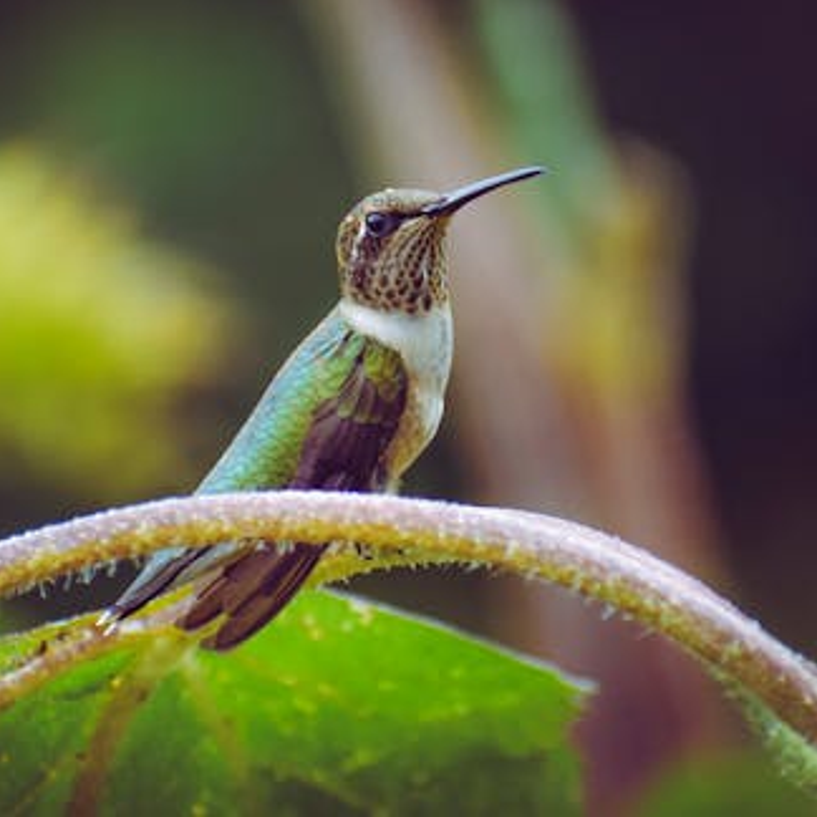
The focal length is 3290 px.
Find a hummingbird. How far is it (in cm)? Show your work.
Pixel: (334, 409)
Edges: (202, 641), (530, 167)
Size in the image = sqrt((530 - 202)**2 + (641 - 167)**2) = 576 px
Physical size ~ 7.7 cm
Distance from the camera = focal length * physical size / size in the image = 3290 * 7.7 / 576 = 44.0 cm
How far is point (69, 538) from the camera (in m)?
0.412
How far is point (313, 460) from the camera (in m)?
0.440
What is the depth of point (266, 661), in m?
0.494
